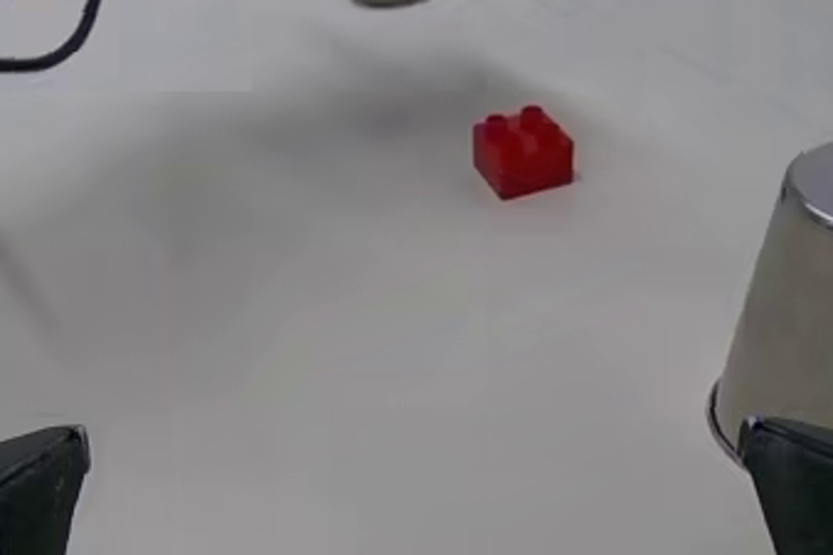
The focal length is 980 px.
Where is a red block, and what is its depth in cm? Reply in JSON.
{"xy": [523, 149], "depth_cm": 37.5}
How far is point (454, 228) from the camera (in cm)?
37.5
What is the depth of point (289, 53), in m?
0.50
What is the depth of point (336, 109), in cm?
45.3
